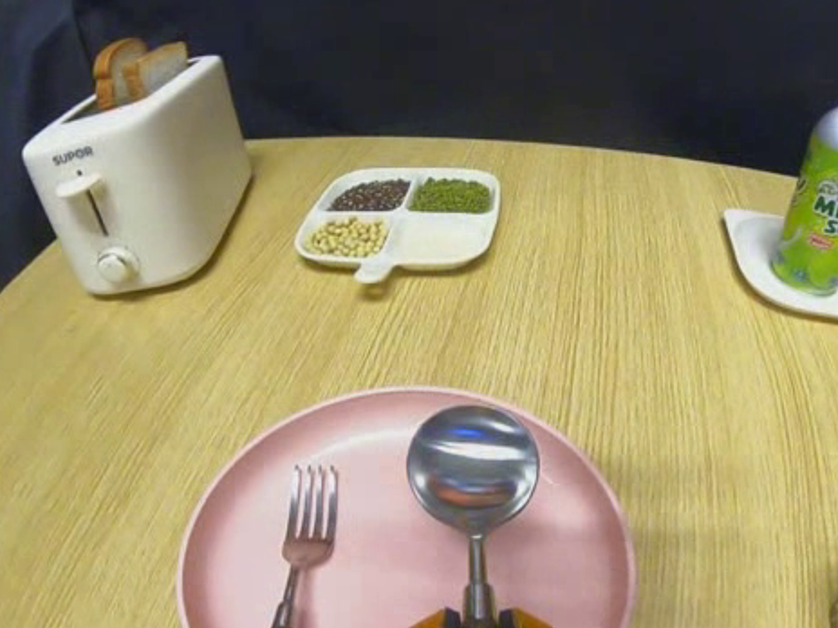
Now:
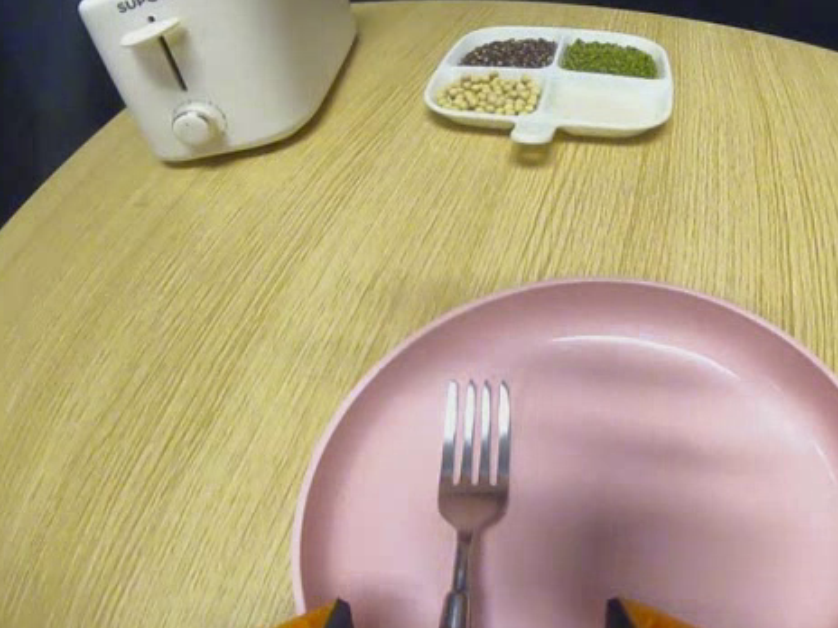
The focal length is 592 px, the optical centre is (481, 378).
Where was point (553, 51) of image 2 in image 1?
[406, 192]
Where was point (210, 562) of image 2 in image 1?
[126, 598]
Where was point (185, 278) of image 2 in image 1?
[108, 391]
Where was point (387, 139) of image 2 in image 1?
[266, 279]
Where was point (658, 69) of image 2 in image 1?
[489, 202]
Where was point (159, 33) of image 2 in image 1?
[86, 187]
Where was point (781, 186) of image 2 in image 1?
[578, 298]
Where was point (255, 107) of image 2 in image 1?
[163, 252]
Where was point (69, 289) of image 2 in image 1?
[18, 395]
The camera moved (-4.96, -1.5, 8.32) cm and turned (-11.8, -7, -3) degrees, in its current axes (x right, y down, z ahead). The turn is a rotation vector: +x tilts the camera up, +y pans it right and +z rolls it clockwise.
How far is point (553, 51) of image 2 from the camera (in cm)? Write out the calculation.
Same point in image 1: (406, 192)
Lens distortion: too large to triangulate
Depth by eye ≈ 37.0 cm
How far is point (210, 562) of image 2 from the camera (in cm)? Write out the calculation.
Same point in image 1: (126, 598)
Lens distortion: too large to triangulate
Depth by eye ≈ 19.8 cm
